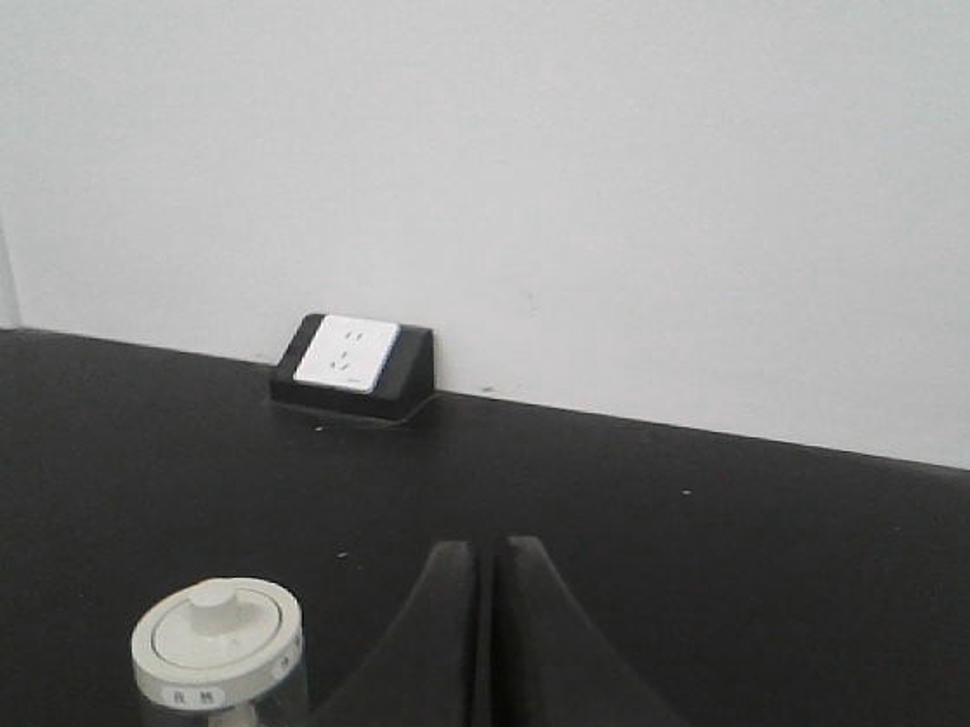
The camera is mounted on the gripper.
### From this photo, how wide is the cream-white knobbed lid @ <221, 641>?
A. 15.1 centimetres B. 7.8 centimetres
B.

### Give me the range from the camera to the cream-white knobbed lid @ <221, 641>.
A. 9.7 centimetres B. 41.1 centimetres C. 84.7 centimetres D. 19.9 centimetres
B.

